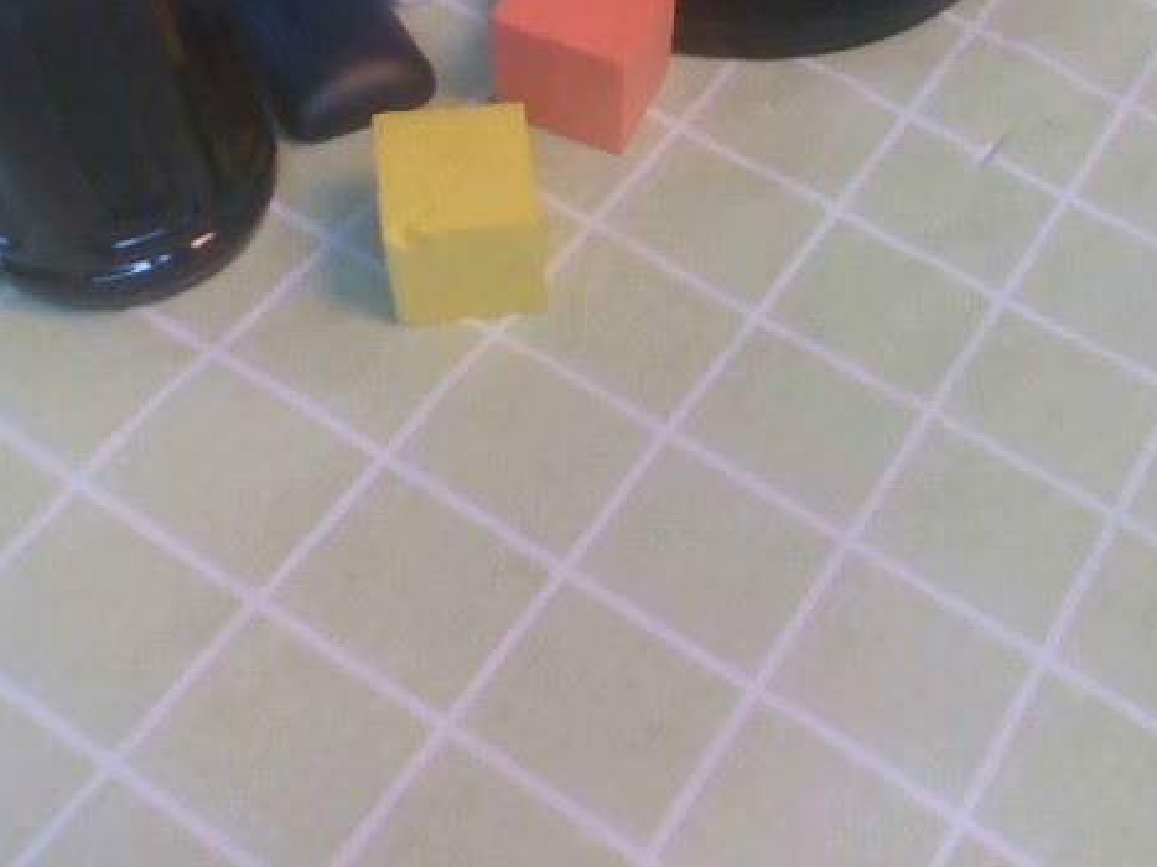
length the yellow cube near (457, 191) please
Roughly 4.9 cm.
need width of the yellow cube near (457, 191)
Roughly 3.4 cm.
In three-dimensional space, how far apart are the orange cube near (583, 18) and the yellow cube near (457, 191)?
Roughly 6.3 cm.
